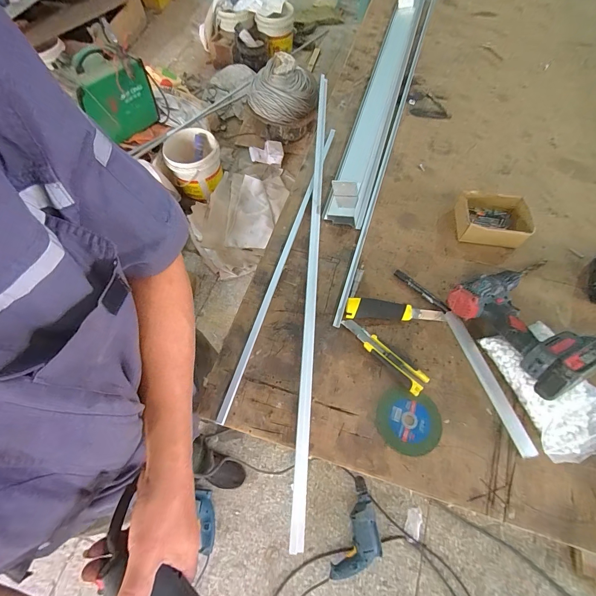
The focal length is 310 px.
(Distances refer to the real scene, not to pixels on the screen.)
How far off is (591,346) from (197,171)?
1.682 meters

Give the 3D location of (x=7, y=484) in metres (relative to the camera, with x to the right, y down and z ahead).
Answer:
(-0.208, 0.133, 0.222)

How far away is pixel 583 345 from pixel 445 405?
21.3 cm

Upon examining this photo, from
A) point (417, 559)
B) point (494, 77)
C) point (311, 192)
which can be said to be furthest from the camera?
point (417, 559)

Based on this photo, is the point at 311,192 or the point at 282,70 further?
the point at 282,70

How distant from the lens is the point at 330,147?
817mm

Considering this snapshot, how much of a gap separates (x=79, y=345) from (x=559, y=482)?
0.658m

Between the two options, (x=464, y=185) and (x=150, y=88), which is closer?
(x=464, y=185)

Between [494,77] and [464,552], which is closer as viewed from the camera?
[494,77]

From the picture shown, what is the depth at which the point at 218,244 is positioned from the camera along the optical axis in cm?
167.7

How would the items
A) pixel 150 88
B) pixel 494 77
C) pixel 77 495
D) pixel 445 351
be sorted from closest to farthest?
pixel 77 495 → pixel 445 351 → pixel 494 77 → pixel 150 88

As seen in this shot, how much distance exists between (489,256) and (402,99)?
0.551m

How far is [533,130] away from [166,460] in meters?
1.115

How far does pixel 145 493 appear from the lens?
0.987 feet

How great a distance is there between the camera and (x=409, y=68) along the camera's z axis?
966mm

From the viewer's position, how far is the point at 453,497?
460 mm

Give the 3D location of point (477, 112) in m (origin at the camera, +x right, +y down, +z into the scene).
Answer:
(0.506, -0.522, 0.872)

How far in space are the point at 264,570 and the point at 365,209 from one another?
126.0 cm

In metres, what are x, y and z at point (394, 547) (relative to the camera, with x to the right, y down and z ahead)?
(0.347, 0.899, 1.117)

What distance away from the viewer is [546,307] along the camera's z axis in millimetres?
610

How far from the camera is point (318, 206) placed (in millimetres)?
698

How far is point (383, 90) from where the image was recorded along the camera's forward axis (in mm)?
904

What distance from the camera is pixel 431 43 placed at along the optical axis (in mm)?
1023
